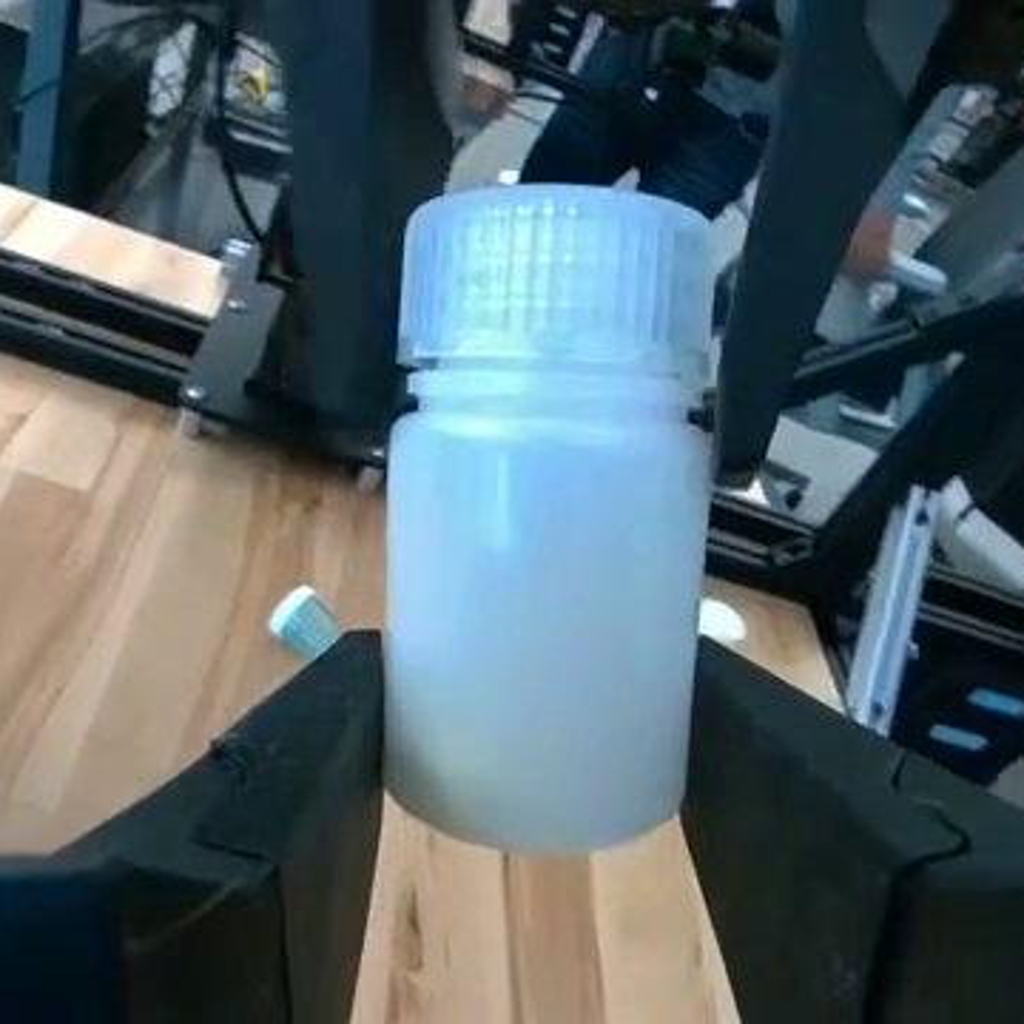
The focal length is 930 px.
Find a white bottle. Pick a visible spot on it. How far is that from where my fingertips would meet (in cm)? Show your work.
Where the fingertips would meet: at (543, 680), depth ≈ 11.0 cm
White bottle: at (550, 456), depth ≈ 8.7 cm
Ahead = object depth − fingertip depth = 8.7 − 11.0 = -2.3 cm
Right of the fingertips ≈ -0.1 cm
Down from the fingertips ≈ -2.5 cm
Distance = √(ahead² + right² + down²) = √((-2.3)² + (-0.1)² + (-2.5)²) = 3.4 cm
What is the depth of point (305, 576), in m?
0.47
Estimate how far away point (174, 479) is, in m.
0.49
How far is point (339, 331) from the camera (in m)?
0.12
